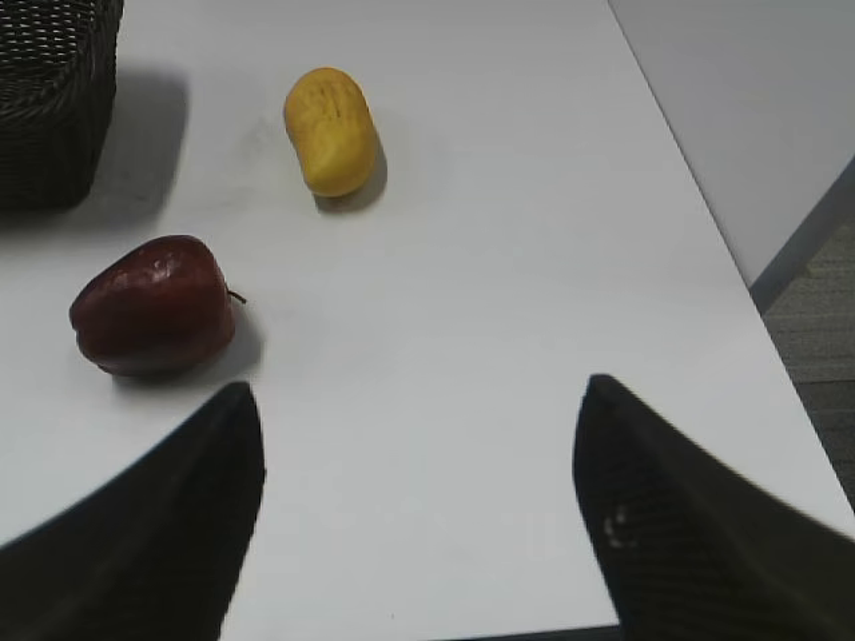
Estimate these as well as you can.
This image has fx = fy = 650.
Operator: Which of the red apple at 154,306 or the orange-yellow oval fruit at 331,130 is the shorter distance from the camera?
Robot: red apple
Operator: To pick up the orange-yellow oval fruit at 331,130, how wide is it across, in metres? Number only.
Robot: 0.060
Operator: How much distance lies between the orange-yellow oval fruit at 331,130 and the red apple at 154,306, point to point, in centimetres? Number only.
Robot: 18.8
